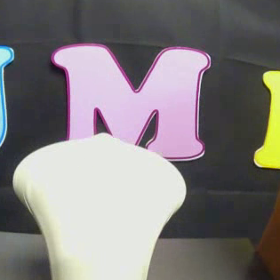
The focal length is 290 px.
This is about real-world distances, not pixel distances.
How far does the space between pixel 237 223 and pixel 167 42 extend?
605 mm

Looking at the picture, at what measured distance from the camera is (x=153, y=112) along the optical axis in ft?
2.232

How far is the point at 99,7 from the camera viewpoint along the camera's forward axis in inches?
24.16

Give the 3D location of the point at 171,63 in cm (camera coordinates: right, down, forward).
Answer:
(7.8, -20.7, 66.1)

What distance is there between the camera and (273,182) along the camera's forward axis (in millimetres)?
798

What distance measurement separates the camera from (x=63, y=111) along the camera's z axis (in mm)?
651

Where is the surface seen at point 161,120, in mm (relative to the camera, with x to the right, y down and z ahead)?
(51, -54, 687)

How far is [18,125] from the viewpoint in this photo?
0.632 meters

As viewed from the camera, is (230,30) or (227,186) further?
(227,186)

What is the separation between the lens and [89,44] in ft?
2.036

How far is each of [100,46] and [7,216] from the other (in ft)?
1.744

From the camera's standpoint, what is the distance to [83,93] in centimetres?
64.3

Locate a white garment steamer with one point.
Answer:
[98, 241]

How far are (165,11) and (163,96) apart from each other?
0.807 ft

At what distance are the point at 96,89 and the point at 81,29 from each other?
167 mm

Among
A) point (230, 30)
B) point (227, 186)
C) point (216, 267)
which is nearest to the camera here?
point (216, 267)

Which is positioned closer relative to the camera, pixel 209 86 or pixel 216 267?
pixel 216 267

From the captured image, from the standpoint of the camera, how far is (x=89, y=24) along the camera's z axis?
2.027 ft
